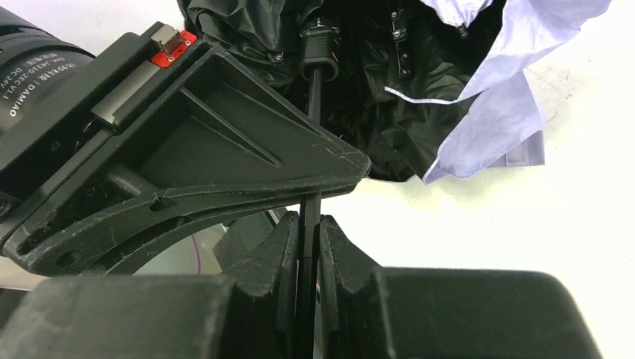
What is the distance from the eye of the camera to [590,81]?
0.28 metres

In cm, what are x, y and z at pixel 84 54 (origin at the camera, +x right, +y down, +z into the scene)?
(-10.0, -5.4, 13.9)

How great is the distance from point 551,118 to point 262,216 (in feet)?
1.23

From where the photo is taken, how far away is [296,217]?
0.431 feet

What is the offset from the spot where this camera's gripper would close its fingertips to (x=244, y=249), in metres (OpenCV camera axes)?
(-0.107, 0.092, 0.360)

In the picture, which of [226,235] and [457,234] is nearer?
[457,234]

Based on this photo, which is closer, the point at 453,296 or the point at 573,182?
the point at 453,296

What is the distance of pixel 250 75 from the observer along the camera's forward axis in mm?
133

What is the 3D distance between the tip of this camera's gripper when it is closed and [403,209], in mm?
241

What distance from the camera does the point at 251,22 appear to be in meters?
0.17

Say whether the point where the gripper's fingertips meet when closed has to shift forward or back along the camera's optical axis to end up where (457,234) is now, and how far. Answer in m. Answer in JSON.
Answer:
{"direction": "forward", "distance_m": 0.182}

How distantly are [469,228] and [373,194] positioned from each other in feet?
0.37

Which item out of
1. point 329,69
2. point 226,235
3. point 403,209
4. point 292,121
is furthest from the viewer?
point 226,235

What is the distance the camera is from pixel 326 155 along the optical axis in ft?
0.44

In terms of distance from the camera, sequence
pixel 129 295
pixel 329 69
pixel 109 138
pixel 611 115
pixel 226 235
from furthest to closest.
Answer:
pixel 226 235
pixel 611 115
pixel 329 69
pixel 109 138
pixel 129 295

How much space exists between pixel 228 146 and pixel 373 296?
105 millimetres

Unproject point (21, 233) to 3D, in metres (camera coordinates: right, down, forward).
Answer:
(-0.089, 0.017, 0.097)

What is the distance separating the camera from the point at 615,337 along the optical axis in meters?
0.26

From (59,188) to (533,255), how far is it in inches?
13.51

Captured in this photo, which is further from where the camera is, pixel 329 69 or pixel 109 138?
pixel 329 69

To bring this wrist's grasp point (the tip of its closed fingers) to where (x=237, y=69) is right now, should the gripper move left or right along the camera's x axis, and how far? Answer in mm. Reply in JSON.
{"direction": "left", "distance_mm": 29}

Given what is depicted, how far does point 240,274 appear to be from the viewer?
7.7cm

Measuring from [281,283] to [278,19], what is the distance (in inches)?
5.67

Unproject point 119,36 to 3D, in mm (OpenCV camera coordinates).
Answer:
(-363, -265, 596)

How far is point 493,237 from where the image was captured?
1.021ft

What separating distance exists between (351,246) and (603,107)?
30.0cm

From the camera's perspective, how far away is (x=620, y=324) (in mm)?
254
